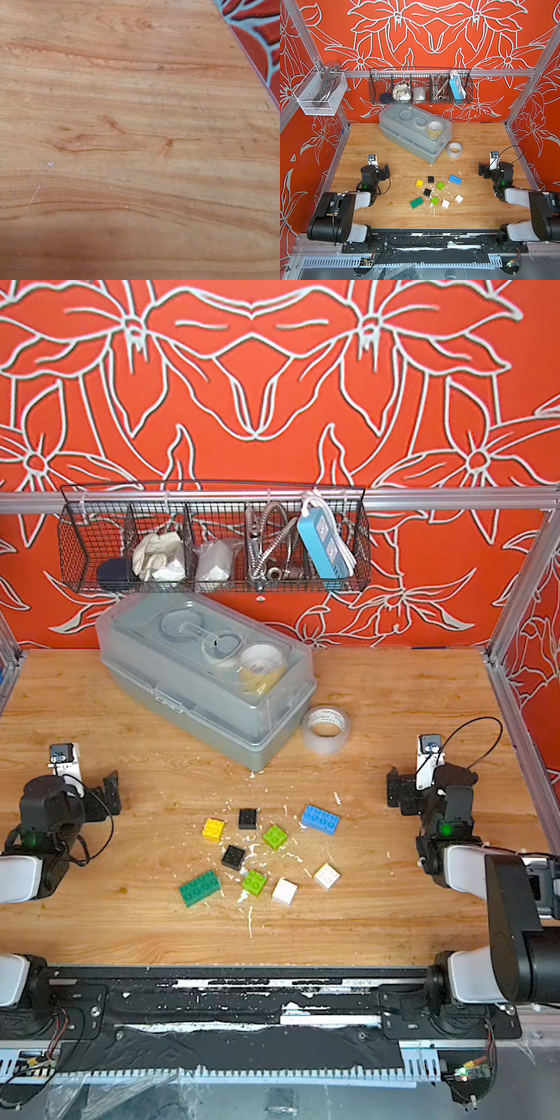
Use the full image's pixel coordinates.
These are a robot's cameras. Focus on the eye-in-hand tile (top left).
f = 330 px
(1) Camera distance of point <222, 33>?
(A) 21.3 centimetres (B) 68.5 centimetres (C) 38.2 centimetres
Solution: C
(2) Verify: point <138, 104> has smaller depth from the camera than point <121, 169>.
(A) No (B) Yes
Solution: A
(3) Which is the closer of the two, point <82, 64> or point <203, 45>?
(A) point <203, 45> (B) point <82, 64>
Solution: B
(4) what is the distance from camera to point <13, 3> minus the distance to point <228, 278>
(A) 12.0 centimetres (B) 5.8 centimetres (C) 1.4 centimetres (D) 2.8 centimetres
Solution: B
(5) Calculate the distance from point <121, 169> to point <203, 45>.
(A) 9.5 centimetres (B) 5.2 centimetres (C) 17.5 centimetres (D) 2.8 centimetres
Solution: C
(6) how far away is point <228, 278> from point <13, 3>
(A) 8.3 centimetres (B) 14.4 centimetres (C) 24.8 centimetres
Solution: C
